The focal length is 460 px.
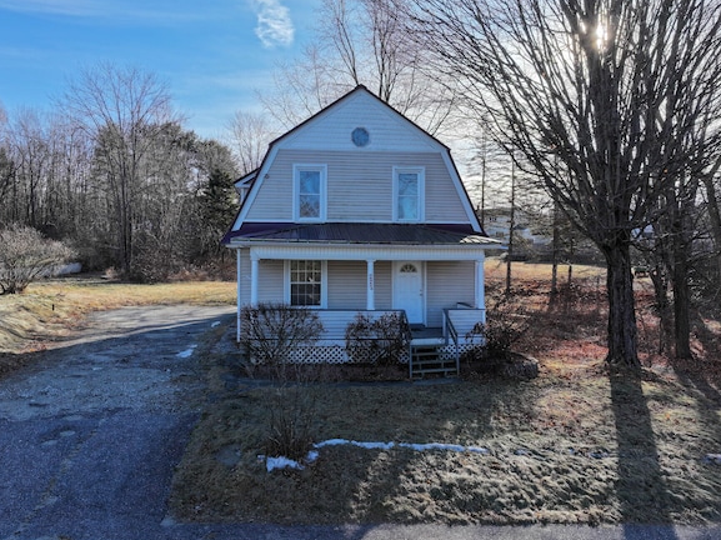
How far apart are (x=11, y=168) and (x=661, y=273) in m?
57.9

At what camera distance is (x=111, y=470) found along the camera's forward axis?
5.32 m

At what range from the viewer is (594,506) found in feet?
15.4

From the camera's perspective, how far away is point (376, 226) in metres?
12.5

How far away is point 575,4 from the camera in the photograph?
9200mm

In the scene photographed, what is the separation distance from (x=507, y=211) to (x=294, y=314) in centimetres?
2041

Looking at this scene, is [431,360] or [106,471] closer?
[106,471]

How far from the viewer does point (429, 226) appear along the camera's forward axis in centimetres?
1283

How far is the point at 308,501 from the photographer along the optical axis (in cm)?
460

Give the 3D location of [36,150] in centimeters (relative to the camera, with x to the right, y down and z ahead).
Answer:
(-3473, -1280, 4817)

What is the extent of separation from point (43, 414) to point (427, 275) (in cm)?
920

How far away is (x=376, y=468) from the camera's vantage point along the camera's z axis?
5.22m

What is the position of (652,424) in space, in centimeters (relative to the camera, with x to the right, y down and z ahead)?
(452, 239, 720)

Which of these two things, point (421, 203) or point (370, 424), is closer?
point (370, 424)

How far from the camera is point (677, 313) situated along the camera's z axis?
45.3ft

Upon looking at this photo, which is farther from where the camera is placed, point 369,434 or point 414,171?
point 414,171

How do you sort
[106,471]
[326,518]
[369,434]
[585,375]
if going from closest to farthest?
[326,518] → [106,471] → [369,434] → [585,375]

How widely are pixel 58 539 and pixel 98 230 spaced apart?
134ft

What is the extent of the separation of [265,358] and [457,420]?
496cm

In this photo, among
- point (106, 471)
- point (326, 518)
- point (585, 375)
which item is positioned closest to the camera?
point (326, 518)

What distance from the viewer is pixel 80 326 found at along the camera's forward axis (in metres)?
16.1

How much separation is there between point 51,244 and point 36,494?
2199 centimetres

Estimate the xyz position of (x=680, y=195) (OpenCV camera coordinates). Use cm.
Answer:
(735, -171, 1069)
